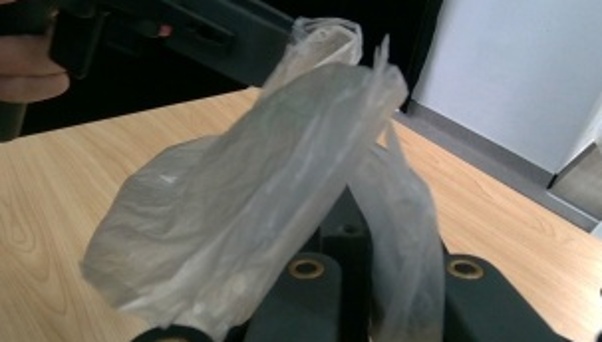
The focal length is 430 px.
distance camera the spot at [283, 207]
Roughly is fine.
about 9 centimetres
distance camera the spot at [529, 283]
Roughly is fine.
about 41 centimetres
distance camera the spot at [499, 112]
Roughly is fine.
about 179 centimetres
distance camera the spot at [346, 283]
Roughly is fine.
about 8 centimetres
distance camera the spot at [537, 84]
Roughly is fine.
about 165 centimetres
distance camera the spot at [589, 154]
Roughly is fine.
about 199 centimetres
